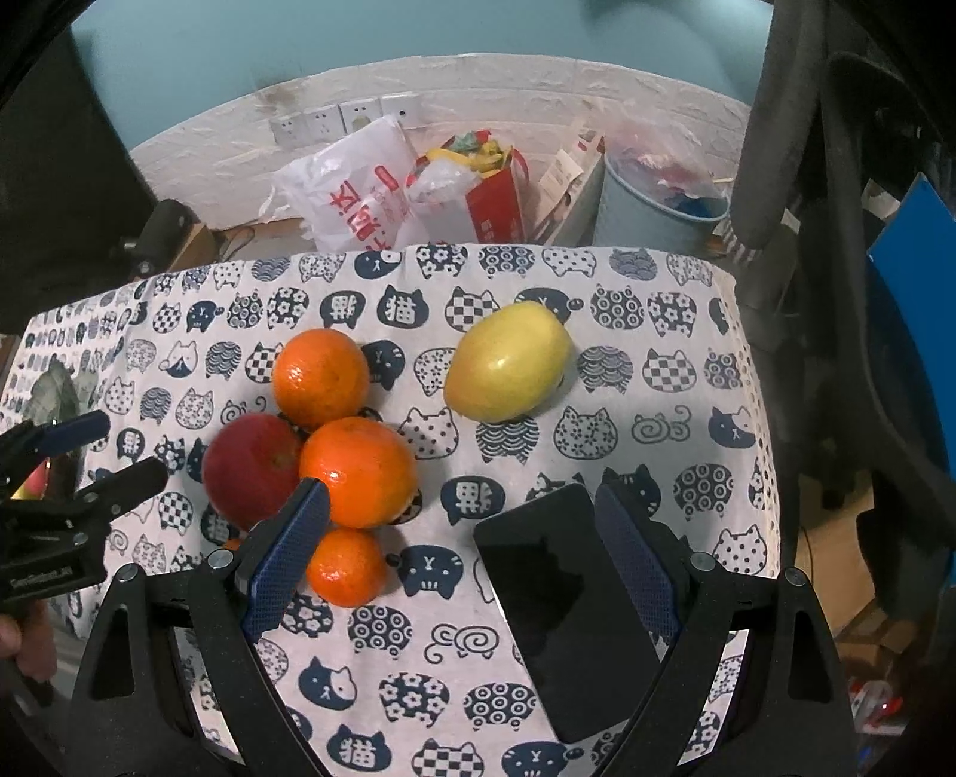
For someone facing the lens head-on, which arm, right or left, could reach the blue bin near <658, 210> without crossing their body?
left

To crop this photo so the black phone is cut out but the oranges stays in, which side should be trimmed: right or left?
right

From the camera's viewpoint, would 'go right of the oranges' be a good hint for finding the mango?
yes

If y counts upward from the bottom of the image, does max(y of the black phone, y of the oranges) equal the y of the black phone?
no

